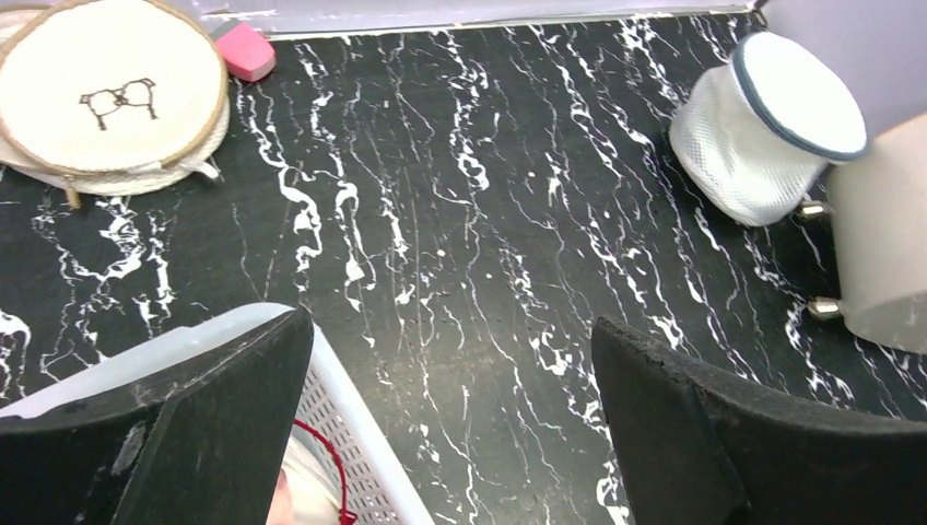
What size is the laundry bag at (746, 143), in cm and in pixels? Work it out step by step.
Physical size ≈ 19.4 cm
Opposite edges: (697, 185), (832, 72)
Size in the image = √((832 − 697)² + (185 − 72)²) = 176 px
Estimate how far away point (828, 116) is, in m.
0.474
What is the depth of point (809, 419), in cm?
6.7
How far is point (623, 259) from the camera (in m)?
0.481
